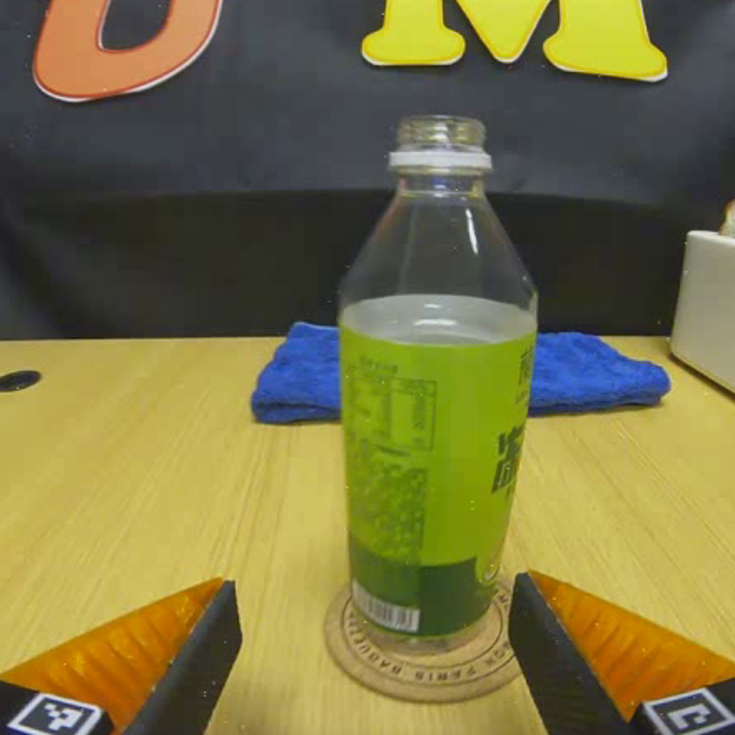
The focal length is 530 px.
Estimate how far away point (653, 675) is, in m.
0.085
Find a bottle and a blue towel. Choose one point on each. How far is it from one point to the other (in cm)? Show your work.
Bottle: at (433, 286), depth ~ 12.8 cm
Blue towel: at (590, 378), depth ~ 38.5 cm
Difference across the image ~ 15.6 cm
Depth difference = 38.5 - 12.8 = 25.7 cm
Total distance = sqrt(difference across the image**2 + depth difference**2) = sqrt(15.6**2 + 25.7**2) = 30.1 cm
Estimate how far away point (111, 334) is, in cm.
56.7
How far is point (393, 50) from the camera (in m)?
0.441
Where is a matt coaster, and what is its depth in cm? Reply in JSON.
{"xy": [448, 675], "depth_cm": 15.7}
